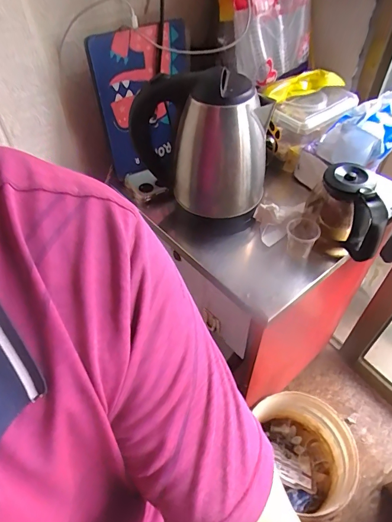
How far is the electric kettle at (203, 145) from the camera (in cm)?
59.6
